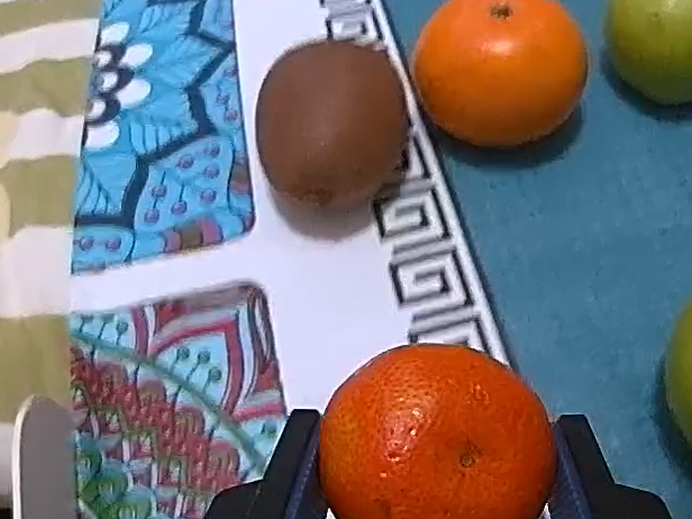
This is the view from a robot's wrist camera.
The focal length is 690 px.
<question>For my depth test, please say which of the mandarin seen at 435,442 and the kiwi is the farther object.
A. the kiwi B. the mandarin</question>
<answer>A. the kiwi</answer>
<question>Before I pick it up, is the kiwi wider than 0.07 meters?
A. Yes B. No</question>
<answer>B. No</answer>
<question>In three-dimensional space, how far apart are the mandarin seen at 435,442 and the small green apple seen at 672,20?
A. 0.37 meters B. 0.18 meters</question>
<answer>B. 0.18 meters</answer>
